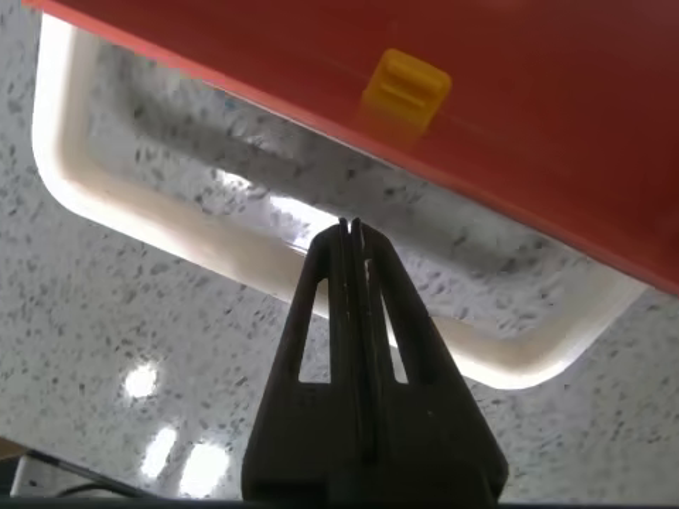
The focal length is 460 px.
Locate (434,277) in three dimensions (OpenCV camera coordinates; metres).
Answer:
(0.033, 0.008, 0.163)

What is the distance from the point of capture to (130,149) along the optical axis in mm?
147

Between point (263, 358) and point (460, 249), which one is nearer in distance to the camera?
point (460, 249)

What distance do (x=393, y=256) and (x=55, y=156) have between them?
11.3 centimetres

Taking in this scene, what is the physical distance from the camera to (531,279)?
0.529 feet

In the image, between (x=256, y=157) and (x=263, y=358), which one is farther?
(x=263, y=358)

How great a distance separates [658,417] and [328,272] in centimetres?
15.8

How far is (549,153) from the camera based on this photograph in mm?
149

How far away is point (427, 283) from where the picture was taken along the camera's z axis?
0.164m

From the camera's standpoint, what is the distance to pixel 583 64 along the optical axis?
0.140 metres

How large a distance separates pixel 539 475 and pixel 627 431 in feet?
0.135

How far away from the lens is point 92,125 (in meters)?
0.144

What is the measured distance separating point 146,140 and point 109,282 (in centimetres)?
6.0

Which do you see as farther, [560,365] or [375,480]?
[560,365]

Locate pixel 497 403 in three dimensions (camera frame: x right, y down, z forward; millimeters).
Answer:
(63, 60, 188)

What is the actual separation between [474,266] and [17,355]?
0.195m

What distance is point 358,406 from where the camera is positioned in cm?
8.2

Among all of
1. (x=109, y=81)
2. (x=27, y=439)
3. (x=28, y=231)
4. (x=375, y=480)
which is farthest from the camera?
(x=27, y=439)

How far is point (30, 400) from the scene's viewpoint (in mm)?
204

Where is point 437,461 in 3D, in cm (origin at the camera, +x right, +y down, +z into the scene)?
(1.5, 3.2, 7.2)

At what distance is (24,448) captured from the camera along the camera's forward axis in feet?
0.989

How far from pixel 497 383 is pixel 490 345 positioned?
0.017 meters

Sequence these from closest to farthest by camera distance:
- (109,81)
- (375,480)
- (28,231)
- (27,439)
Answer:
(375,480) < (109,81) < (28,231) < (27,439)
